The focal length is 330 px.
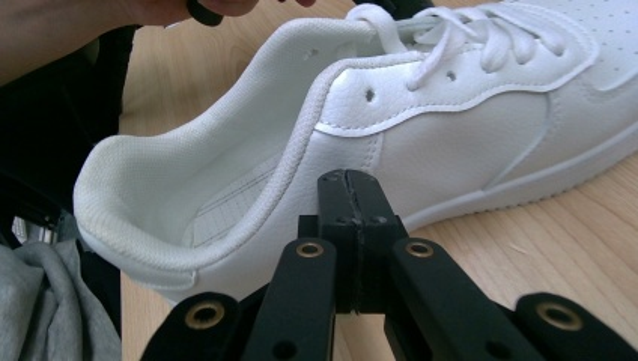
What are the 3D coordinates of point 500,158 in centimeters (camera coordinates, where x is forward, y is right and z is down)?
(12.8, 7.1, -0.8)

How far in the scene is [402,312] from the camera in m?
0.069

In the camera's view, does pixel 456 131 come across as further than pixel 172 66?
No

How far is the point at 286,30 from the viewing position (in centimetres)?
11.6

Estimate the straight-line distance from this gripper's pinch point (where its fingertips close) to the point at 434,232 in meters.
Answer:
0.076

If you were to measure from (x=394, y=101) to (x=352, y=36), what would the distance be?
3.3 cm

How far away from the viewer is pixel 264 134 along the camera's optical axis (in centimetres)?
15.1

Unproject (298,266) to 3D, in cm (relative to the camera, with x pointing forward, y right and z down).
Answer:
(6.6, -0.4, 1.7)

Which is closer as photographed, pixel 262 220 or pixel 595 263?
pixel 262 220

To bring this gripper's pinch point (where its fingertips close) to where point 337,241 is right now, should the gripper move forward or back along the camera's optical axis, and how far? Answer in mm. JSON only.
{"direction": "back", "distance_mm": 33}

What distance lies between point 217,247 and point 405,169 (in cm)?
7.3

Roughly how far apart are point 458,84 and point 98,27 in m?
0.228

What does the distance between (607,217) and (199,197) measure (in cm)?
19.0

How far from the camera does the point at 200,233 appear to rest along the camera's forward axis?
6.12 inches

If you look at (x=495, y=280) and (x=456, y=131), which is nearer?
(x=456, y=131)

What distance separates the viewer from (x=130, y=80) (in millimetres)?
339

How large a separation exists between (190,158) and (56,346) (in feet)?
0.493

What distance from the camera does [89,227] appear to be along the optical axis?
0.346ft

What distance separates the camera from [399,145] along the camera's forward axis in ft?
0.371

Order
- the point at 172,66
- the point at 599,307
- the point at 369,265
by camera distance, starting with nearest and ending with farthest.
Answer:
1. the point at 369,265
2. the point at 599,307
3. the point at 172,66

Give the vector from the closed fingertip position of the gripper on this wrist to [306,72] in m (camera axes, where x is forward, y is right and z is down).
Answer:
(0.019, -0.014, -0.050)

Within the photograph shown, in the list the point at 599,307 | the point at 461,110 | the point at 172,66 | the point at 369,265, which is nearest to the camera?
the point at 369,265

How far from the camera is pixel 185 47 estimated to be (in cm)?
34.4

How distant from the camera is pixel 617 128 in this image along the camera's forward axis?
0.133m

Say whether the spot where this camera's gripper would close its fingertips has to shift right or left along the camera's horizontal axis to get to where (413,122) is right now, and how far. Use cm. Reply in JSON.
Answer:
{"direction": "right", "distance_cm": 2.3}

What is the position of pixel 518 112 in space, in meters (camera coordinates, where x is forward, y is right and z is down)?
(0.116, 0.072, -0.024)
